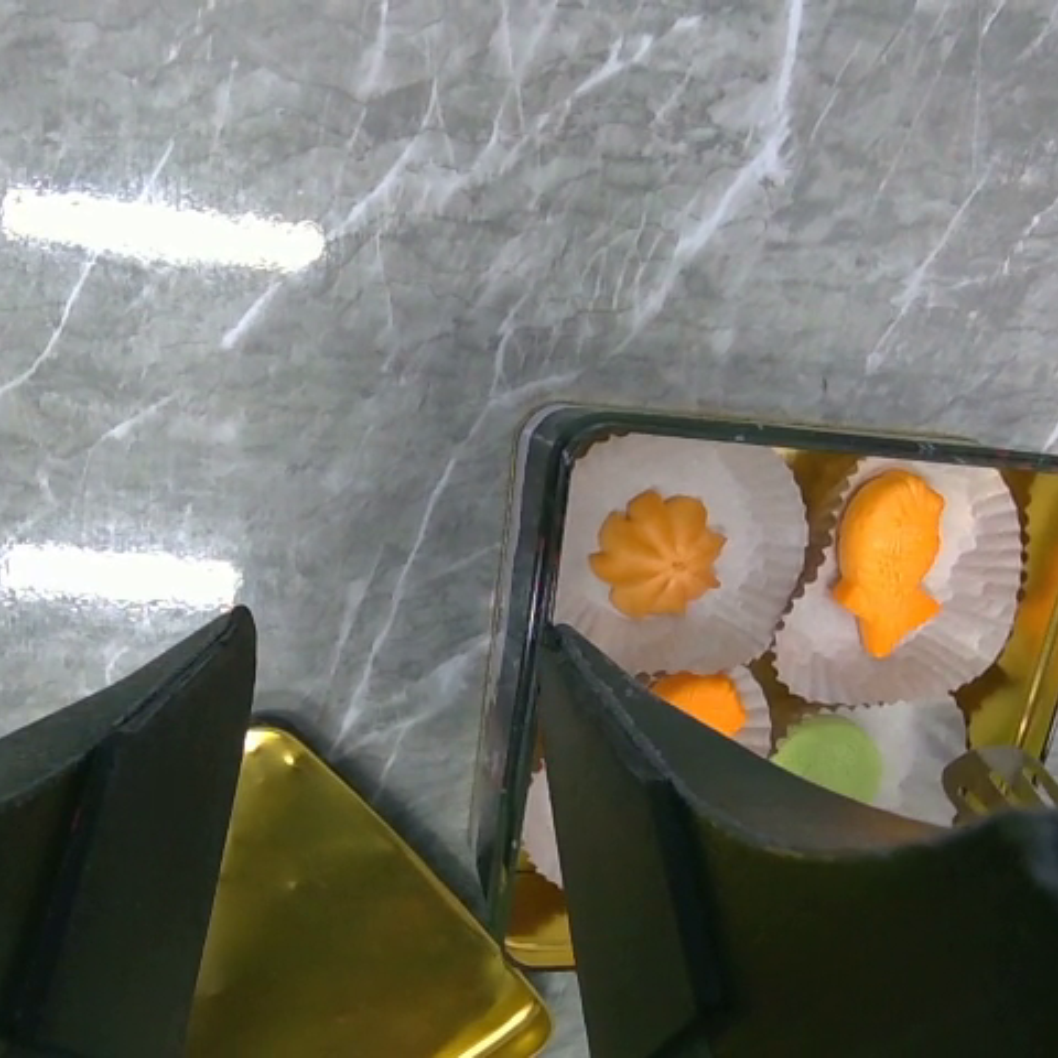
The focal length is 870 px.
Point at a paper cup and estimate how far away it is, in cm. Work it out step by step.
Position in the image: (825, 666)
Edge pixels: (807, 576), (1018, 596)
Size in the image = √((1018 - 807)² + (596 - 576)²) = 212 px
Real size ≈ 7.1 cm
Depth = focal length · real size / size in the image = 870 · 7.1 / 212 = 29.1 cm
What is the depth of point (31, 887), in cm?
6.9
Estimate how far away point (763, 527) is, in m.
0.283
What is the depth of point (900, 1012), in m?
0.043
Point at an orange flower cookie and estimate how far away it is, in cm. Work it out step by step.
Position in the image: (655, 560)
Edge pixels: (626, 505), (689, 603)
Size in the image = √((689 - 626)² + (603 - 505)²) = 117 px
Real size ≈ 3.8 cm
Depth = focal length · real size / size in the image = 870 · 3.8 / 117 = 28.3 cm
